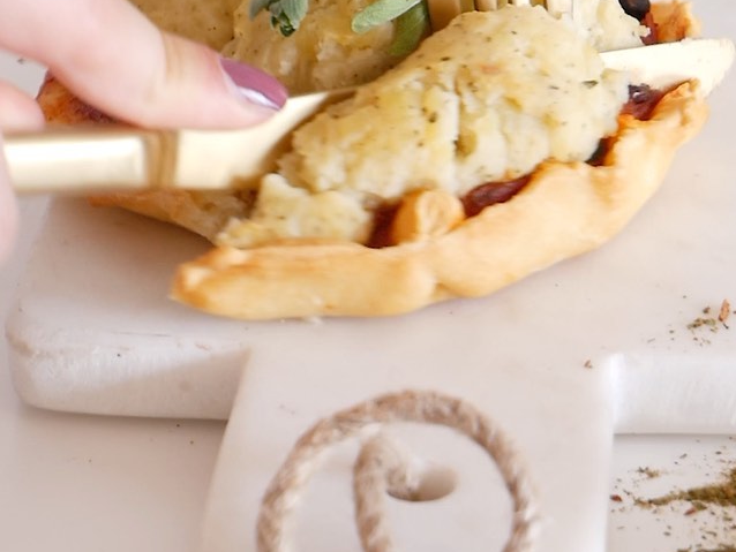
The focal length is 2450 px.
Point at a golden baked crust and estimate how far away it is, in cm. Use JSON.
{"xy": [457, 244], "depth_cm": 38.9}
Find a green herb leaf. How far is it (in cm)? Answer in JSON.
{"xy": [400, 17], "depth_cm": 41.2}
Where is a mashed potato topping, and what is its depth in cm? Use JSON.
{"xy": [396, 106], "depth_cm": 39.4}
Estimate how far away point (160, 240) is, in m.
0.417
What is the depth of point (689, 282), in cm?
40.7
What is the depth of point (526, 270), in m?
0.399
